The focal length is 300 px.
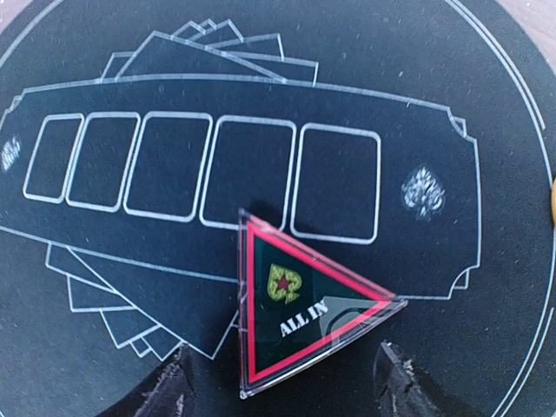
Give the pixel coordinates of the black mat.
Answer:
[486, 365]

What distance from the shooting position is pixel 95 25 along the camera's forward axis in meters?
0.135

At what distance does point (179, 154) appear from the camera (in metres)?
0.116

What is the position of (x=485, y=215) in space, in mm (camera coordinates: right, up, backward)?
(90, -4, -110)

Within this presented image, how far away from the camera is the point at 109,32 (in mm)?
133

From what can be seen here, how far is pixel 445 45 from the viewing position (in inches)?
5.02

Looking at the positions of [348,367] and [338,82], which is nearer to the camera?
[348,367]

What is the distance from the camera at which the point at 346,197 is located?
112 mm

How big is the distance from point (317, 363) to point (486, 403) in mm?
88

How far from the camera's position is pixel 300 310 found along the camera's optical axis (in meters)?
0.104

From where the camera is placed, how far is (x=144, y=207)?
0.369 feet

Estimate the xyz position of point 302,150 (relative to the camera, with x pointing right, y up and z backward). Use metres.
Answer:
(0.008, 0.022, -0.116)

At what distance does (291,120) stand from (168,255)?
0.243ft

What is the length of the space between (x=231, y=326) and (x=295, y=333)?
0.079 feet

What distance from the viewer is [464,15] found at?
0.134m

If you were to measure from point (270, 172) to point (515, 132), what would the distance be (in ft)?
0.425
